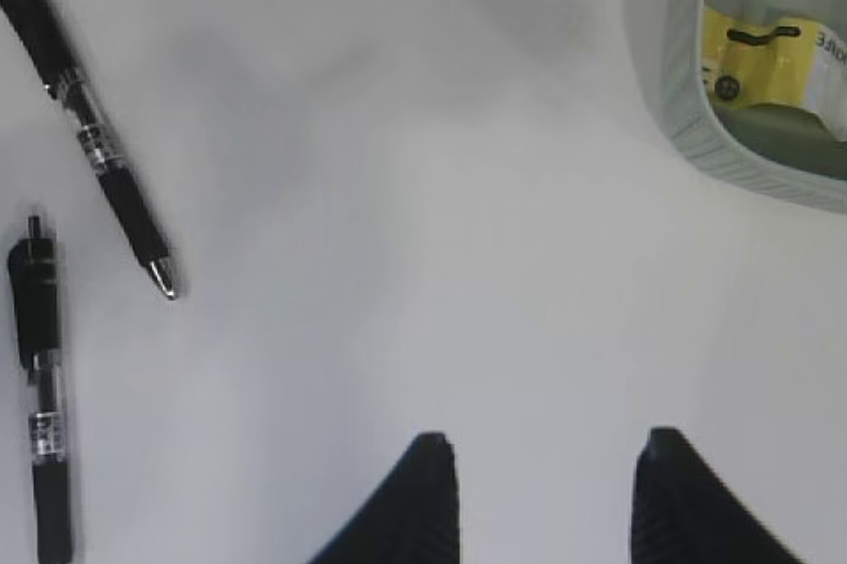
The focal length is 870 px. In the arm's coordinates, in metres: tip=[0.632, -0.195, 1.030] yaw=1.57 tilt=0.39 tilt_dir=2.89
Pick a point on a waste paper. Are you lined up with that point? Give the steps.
Waste paper: pixel (828, 66)
Spot straight below the gripper: (472, 308)
Offset right in the picture ≈ 0.147 m
Offset up in the picture ≈ 0.099 m
Picture right, in the arm's axes = (cos(yaw), sin(yaw)) = (cos(1.57), sin(1.57)) = (0.001, 1.000)
Picture up, in the arm's axes = (-sin(yaw), cos(yaw)) = (-1.000, 0.001)
Move = offset right · picture right + offset up · picture up = 0.147 · (0.001, 1.000) + 0.099 · (-1.000, 0.001) = (-0.099, 0.147) m
Target = tip + move = (0.632, -0.195) + (-0.099, 0.147) = (0.533, -0.048) m
Length of the move = √((-0.099)² + 0.147²) = 0.177 m
Lined up (within 0.02 m)? 0.177 ≥ 0.02, so no
